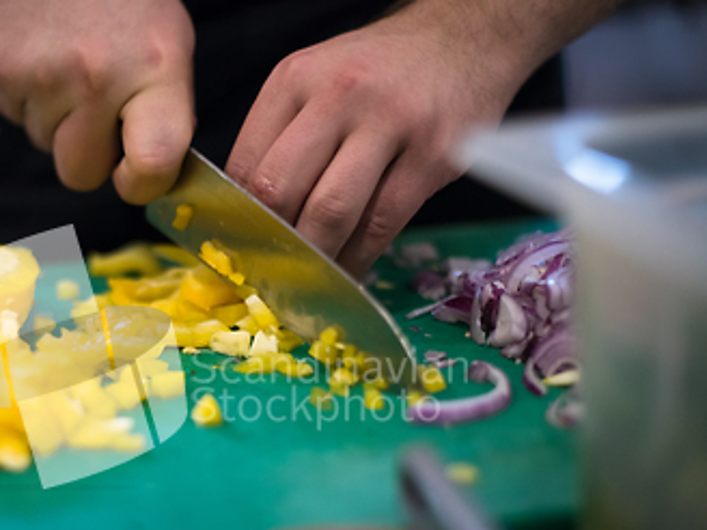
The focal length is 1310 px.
Work out how far the green cutting board at pixel column 100, row 520 is from the camera's viewpoint.
[A] 35 cm [B] 10 cm [C] 19 cm [D] 67 cm
D
please estimate depth for the stainless steel knife at pixel column 279, row 263
[A] 84 cm [B] 148 cm
A
Judging by the image, how wide do you think the stainless steel knife at pixel column 279, row 263 is?
[A] 4 cm [B] 6 cm
A
How long would a straight line from the stainless steel knife at pixel column 279, row 263 to the green cutting board at pixel column 100, row 520 be?
[A] 49 cm [B] 25 cm [C] 35 cm
B
